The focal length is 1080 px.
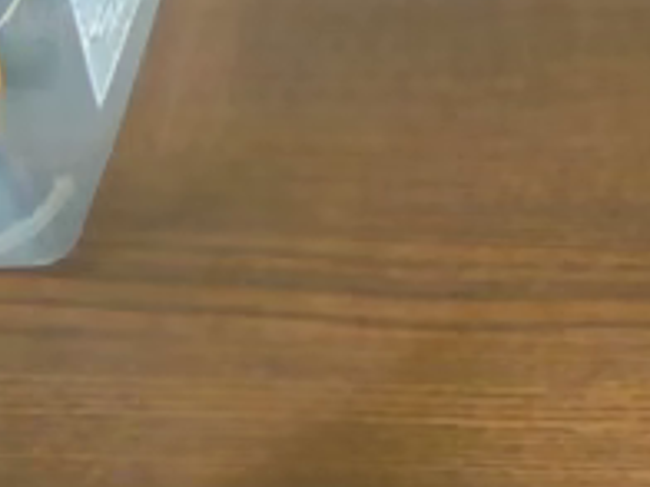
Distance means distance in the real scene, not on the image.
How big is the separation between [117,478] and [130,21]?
14.8cm

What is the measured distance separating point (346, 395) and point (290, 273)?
0.042 m

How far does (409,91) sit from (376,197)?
0.150ft

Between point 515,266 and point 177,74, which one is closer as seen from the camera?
point 515,266

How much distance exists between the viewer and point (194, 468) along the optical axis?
0.867 ft

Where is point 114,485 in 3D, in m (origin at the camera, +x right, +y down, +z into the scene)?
(-0.047, 0.055, 0.264)

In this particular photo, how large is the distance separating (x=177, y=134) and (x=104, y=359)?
0.082 meters

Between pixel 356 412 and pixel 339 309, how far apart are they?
1.21 inches

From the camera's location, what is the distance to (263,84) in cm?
34.9

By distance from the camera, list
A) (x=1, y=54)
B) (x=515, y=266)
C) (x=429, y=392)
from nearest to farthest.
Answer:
1. (x=1, y=54)
2. (x=429, y=392)
3. (x=515, y=266)

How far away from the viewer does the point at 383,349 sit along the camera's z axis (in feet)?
0.913

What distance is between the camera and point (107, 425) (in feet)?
0.901

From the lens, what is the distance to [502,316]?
0.280 m

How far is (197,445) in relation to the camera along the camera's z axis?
268 mm

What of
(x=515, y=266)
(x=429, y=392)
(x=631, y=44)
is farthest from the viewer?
(x=631, y=44)

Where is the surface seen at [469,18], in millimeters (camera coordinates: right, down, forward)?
(49, -77, 360)

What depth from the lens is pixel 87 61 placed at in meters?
0.299

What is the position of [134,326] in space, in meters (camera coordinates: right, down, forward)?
(-0.049, 0.021, 0.293)

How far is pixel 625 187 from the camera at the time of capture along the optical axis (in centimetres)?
30.3

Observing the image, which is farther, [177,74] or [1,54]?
[177,74]

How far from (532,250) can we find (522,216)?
12 millimetres

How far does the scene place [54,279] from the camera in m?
0.307

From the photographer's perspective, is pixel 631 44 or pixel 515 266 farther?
pixel 631 44
